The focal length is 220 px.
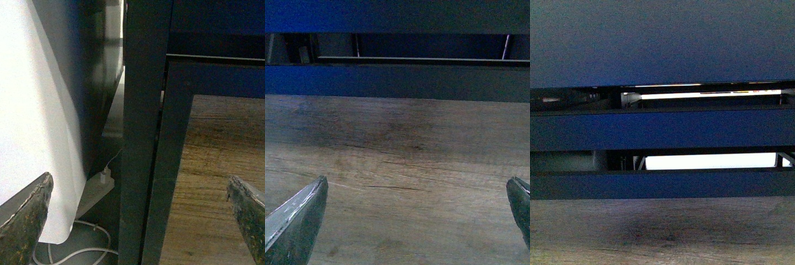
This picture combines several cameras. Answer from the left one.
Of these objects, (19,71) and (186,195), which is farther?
(186,195)

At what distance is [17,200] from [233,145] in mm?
236

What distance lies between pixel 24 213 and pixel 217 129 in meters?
0.22

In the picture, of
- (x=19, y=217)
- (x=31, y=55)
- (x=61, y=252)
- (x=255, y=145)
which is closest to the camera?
(x=19, y=217)

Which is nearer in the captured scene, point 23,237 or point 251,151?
point 23,237

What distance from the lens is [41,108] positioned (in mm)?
204

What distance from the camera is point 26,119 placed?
20.9 cm

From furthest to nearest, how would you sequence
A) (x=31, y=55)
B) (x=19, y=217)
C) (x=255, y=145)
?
(x=255, y=145)
(x=31, y=55)
(x=19, y=217)

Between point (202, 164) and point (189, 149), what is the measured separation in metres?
0.03

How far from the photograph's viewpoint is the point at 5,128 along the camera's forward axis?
214mm

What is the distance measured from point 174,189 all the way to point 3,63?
0.23 meters

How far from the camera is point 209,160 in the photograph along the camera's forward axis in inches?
10.54

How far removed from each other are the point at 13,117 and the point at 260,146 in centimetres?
26.4

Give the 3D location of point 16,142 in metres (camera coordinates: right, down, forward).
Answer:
(-0.122, 0.011, 0.223)

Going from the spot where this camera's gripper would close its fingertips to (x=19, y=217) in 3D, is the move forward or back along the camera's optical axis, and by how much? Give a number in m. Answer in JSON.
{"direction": "back", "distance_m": 0.032}

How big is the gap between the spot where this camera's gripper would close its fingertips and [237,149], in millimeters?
192

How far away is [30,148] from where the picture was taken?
0.23 metres

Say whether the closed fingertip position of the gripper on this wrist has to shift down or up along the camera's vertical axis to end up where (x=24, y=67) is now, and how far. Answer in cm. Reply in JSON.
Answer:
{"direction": "up", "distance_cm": 7.8}

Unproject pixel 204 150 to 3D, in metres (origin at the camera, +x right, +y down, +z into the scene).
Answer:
(0.084, 0.021, 0.261)

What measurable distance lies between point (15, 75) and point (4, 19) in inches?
1.76

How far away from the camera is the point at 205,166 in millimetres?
274

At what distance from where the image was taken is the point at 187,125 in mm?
225

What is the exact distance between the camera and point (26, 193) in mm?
79

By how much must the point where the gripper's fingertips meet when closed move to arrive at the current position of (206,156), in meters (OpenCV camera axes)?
(0.084, 0.006, 0.163)

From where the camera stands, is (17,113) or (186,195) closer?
(17,113)

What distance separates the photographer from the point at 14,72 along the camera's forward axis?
0.604 feet

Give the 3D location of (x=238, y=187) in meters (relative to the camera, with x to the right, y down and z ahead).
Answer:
(0.044, 0.023, 0.093)
